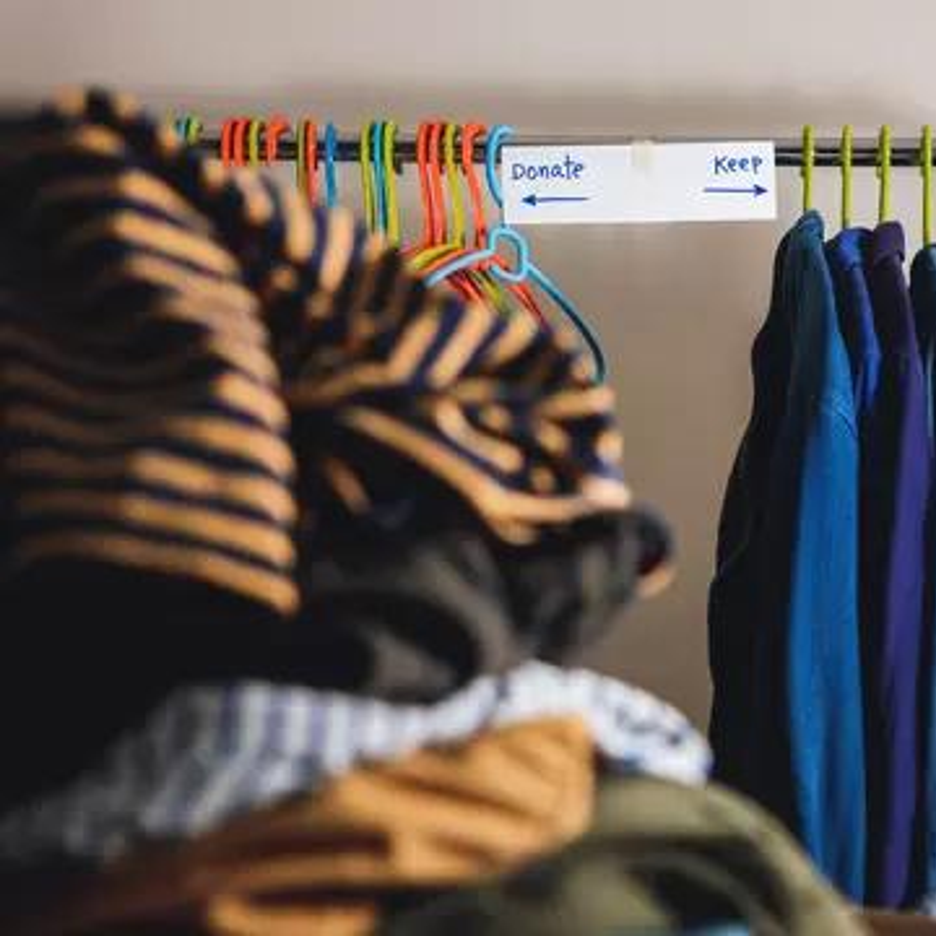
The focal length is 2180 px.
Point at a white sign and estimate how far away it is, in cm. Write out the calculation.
Position in the image: (638, 183)
Edges: (503, 185), (773, 180)
Size in pixels = √((773 - 503)² + (185 - 180)²) = 270 px
Real size ≈ 30.0 cm
Depth = focal length · real size / size in pixels = 2180 · 30.0 / 270 = 242.2 cm
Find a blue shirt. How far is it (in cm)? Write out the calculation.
Position in the image: (804, 591)
Edges: (809, 211), (815, 861)
Size in pixels = √((815 - 809)² + (861 - 211)²) = 650 px
Real size ≈ 64.9 cm
Depth = focal length · real size / size in pixels = 2180 · 64.9 / 650 = 217.7 cm
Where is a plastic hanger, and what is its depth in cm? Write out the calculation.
Position in the image: (523, 258)
Edges: (487, 139), (596, 380)
Size in pixels = √((596 - 487)² + (380 - 139)²) = 265 px
Real size ≈ 29.7 cm
Depth = focal length · real size / size in pixels = 2180 · 29.7 / 265 = 244.3 cm
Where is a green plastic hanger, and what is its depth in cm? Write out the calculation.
Position in the image: (885, 170)
Edges: (882, 222), (887, 126)
Size in pixels = √((887 - 882)² + (222 - 126)²) = 96 px
Real size ≈ 10.9 cm
Depth = focal length · real size / size in pixels = 2180 · 10.9 / 96 = 247.5 cm
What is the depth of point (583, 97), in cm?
289.3
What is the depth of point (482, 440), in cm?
151.6
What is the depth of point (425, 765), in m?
1.482
